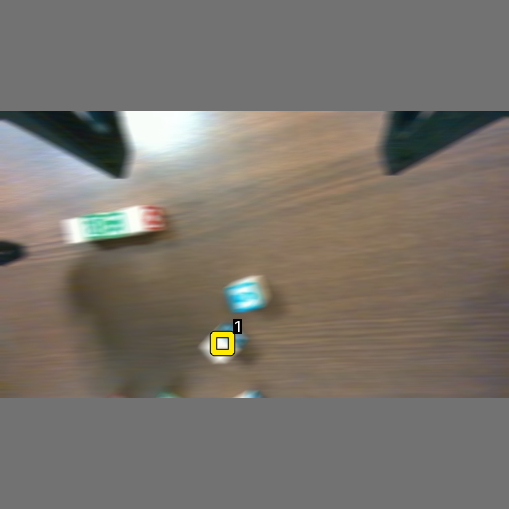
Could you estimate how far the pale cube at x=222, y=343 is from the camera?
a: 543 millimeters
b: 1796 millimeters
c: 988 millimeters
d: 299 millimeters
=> d
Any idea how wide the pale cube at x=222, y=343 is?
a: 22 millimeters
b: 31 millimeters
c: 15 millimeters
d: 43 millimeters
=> d
